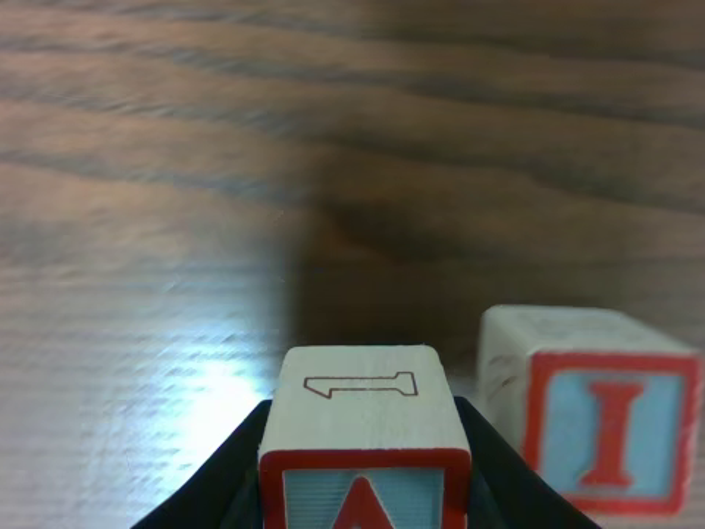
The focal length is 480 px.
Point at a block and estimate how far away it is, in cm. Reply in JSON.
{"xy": [366, 460], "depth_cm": 6.7}
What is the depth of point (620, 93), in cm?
10.2
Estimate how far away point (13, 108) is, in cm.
10.6
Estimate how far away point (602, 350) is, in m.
0.080
